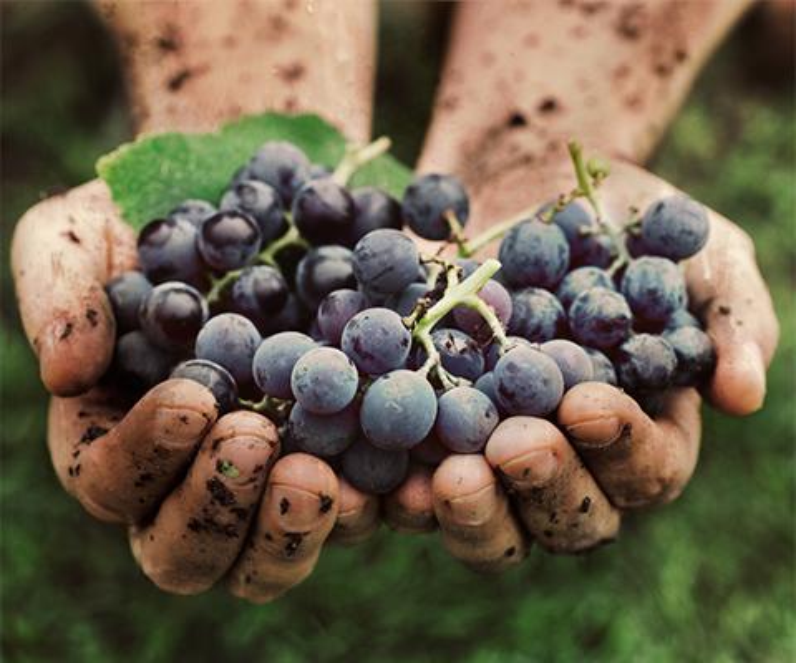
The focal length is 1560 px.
The longest side of the bunch of grapes located at (407,314) is approximately 5.7 inches.
The straight-line distance between the single grape located at (229,345) and the bunch of grapes located at (407,314) is 1.7 inches.
The width across the single grape located at (229,345) works out to 0.7 inches.
The picture puts the bunch of grapes located at (407,314) at a depth of 14.9 inches.
Between the green leaf located at (219,159) and the single grape located at (229,345), the one lying at greater depth is the green leaf.
